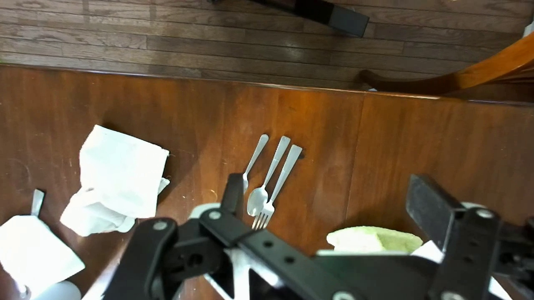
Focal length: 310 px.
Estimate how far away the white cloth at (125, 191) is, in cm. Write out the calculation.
Physical span: about 13.6 cm
Edge pixels: (80, 177), (156, 202)
Apparent span = sqrt((156 - 80)^2 + (202 - 177)^2) = 80 px
Depth = focal length * physical span / apparent span = 310 * 13.6 / 80 = 52.7 cm
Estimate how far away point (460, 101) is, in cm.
51.3
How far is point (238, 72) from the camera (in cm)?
128.3
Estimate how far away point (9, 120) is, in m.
0.565
